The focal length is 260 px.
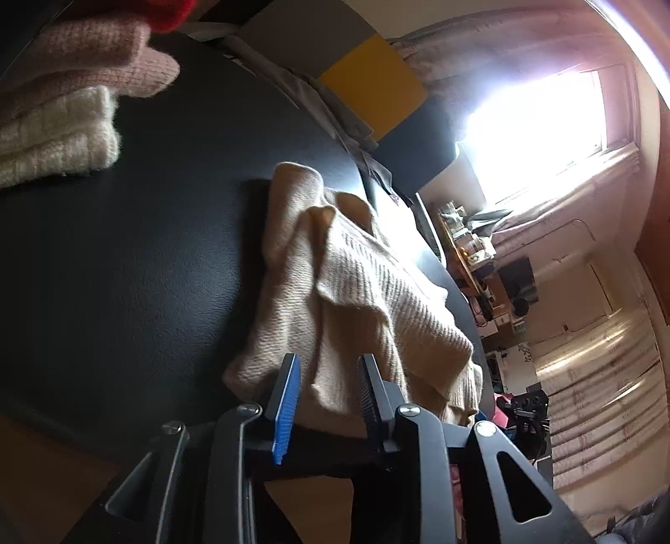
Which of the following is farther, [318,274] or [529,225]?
[529,225]

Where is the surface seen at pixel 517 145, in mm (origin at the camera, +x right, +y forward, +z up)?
(1228, 1155, 942)

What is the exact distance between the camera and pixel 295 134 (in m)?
0.34

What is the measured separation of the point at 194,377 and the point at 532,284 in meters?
3.08

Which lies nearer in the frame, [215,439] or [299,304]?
[215,439]

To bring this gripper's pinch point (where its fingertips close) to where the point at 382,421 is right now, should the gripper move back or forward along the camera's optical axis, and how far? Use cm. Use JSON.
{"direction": "back", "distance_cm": 5.5}

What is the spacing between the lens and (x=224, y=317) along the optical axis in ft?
0.47

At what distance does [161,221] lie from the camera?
13.1cm

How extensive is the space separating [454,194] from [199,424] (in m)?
1.76

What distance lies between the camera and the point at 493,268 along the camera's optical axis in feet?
6.37

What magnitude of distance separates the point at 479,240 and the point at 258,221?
5.504 ft

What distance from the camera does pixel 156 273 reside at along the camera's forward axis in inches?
4.68

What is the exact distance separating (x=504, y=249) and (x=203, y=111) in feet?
6.74

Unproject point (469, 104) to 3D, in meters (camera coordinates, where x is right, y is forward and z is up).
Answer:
(0.648, 0.837, 0.857)

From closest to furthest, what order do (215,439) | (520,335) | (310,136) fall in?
1. (215,439)
2. (310,136)
3. (520,335)

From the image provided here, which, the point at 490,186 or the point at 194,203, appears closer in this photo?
the point at 194,203

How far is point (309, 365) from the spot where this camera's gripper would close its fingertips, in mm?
13

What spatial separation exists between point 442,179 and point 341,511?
1.64 meters

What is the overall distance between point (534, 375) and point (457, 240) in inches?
80.04

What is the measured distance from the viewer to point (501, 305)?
195.1 centimetres

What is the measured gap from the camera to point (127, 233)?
11.0 centimetres

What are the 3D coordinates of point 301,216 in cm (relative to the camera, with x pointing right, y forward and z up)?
(-2.1, 18.7, 5.5)

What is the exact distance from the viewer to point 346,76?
716 mm

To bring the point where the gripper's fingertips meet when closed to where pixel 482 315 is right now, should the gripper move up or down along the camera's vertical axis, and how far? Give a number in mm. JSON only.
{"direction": "down", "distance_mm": 174}

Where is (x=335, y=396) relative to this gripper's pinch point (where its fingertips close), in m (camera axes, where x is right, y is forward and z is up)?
(0.003, 0.001, -0.023)

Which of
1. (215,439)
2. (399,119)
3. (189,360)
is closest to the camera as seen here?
(215,439)

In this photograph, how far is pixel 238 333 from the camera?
0.15 meters
